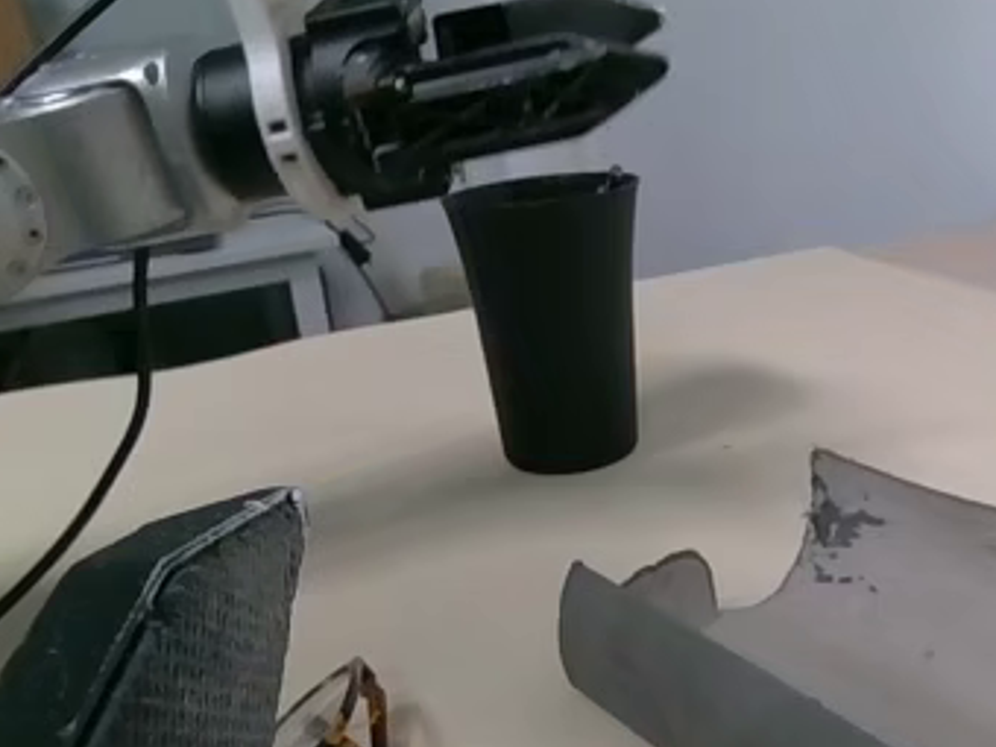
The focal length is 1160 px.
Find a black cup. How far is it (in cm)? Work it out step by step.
Location: (563, 423)
Endpoints: (480, 329), (632, 319)
Size in pixels = sqrt((632 - 480)**2 + (329 - 319)**2) = 152 px
Real size ~ 6.3 cm
Depth = focal length * real size / size in pixels = 1160 * 6.3 / 152 = 48.1 cm
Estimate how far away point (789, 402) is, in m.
0.538
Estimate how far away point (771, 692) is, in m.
0.261
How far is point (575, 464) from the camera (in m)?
0.487
